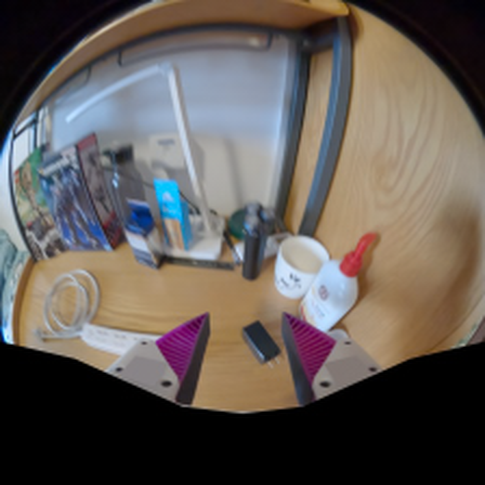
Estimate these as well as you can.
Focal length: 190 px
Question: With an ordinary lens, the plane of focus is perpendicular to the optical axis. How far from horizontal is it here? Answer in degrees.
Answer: 48°

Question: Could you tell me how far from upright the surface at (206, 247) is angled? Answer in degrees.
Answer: 83°

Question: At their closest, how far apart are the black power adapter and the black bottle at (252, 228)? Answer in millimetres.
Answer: 112 millimetres

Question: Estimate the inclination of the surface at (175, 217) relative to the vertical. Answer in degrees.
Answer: 2°

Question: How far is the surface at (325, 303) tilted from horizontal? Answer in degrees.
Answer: 90°

